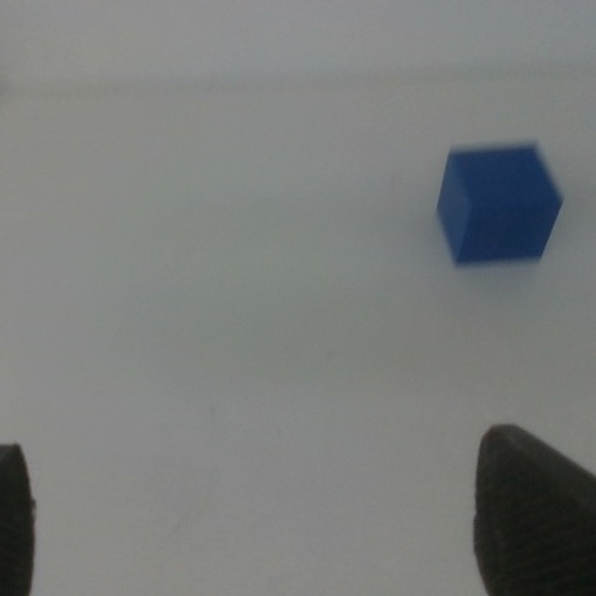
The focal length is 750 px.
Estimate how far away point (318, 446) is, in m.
0.379
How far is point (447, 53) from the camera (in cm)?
56.6
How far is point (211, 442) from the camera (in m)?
0.384
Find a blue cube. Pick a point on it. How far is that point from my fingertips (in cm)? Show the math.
Where the fingertips would meet: at (259, 493), depth ≈ 11.9 cm
Blue cube: at (502, 201), depth ≈ 41.0 cm
Forward = object depth - fingertip depth = 41.0 - 11.9 = 29.1 cm
Right of the fingertips ≈ 14.2 cm
Down from the fingertips ≈ -8.4 cm
Distance = √(forward² + right² + down²) = √(29.1² + 14.2² + (-8.4)²) = 33.5 cm
